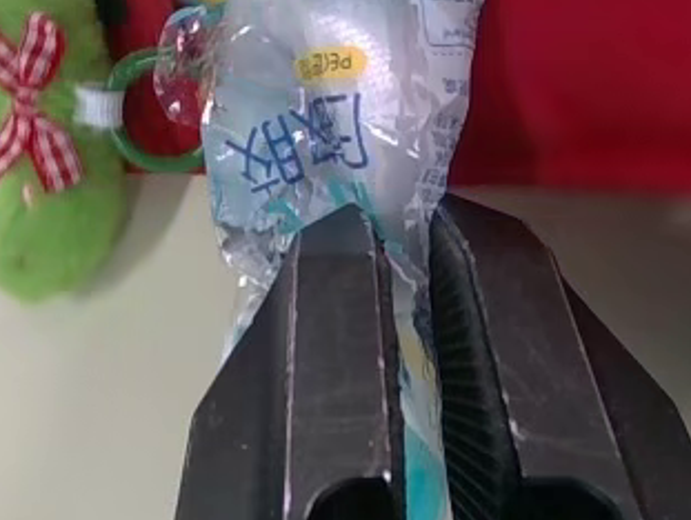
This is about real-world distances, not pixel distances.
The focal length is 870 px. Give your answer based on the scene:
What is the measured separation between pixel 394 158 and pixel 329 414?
0.041m

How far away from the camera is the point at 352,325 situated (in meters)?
0.071

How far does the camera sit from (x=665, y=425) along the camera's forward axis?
0.219 ft

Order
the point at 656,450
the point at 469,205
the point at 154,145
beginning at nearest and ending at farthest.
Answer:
the point at 656,450 < the point at 469,205 < the point at 154,145

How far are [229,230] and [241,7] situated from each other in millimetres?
30

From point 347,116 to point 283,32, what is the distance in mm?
15

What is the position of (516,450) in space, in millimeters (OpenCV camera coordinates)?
(12, 13, 63)

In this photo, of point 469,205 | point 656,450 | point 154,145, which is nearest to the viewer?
point 656,450

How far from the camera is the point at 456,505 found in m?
0.076

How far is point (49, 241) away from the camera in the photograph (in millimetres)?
179

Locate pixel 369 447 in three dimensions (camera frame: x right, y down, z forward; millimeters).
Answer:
(2, 13, 62)

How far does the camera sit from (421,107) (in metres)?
0.099

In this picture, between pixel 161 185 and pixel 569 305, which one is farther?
pixel 161 185

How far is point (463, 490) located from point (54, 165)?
0.427ft

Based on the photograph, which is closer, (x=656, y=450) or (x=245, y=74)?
(x=656, y=450)

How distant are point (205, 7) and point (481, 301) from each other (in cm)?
8.1

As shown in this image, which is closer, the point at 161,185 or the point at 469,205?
the point at 469,205

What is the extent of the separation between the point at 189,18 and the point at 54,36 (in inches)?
2.00

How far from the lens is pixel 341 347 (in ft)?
0.227

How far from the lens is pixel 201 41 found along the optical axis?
133 millimetres

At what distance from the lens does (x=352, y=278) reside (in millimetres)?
77

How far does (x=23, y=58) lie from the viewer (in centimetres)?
17.4

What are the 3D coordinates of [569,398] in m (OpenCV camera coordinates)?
(0.017, 0.010, 0.067)
